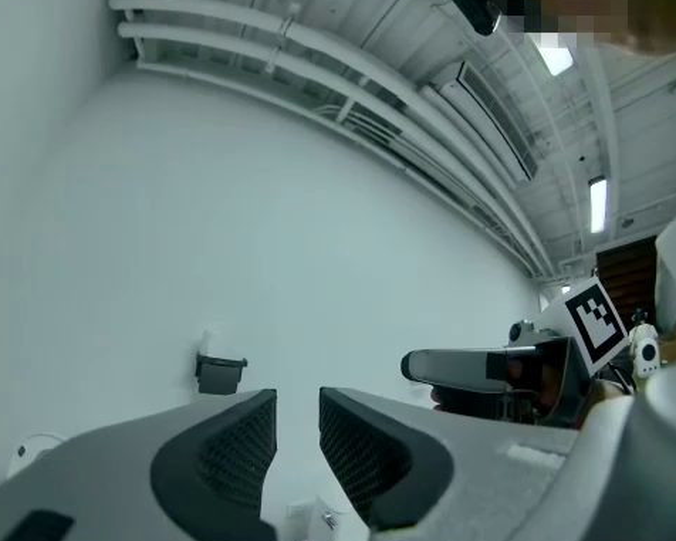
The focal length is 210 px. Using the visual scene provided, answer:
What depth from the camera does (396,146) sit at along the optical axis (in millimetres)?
1530

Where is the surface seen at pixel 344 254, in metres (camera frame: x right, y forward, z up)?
(0.035, 1.151, 0.084)

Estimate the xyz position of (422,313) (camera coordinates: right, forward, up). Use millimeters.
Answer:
(568, 1403, -280)

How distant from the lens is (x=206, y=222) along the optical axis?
2.594 ft

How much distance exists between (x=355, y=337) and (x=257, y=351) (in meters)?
0.49

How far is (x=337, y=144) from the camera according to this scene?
4.482 ft

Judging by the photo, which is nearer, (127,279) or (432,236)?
(127,279)

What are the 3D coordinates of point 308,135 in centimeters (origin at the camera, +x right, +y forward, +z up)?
(-16.5, 124.8, 87.2)

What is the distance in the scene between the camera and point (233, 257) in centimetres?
82.2

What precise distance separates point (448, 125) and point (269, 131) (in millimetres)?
1143

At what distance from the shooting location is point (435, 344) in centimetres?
141.5

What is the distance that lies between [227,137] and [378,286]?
1168mm

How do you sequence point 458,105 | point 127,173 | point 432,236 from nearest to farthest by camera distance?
point 127,173, point 458,105, point 432,236

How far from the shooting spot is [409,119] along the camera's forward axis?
1.25 metres

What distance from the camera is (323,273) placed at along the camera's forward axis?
104.9 cm

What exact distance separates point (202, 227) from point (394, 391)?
129.2 cm

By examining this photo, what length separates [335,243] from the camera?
3.730ft

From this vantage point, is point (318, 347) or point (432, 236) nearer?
point (318, 347)

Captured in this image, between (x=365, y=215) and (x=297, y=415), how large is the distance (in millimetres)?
1150

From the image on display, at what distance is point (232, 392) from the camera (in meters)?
0.62

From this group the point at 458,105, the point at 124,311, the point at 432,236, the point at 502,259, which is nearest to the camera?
the point at 124,311

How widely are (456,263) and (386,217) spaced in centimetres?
88.0

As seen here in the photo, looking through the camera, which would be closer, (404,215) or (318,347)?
(318,347)
